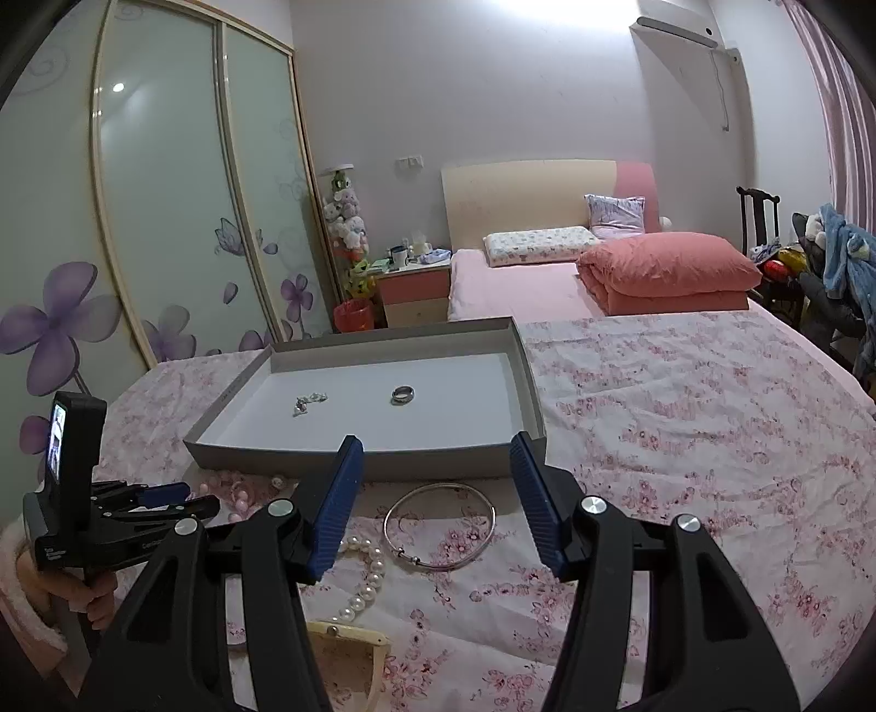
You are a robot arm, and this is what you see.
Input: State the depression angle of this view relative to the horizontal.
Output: 28°
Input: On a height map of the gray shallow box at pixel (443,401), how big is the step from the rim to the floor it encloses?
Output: 3 cm
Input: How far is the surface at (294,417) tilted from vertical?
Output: 88°
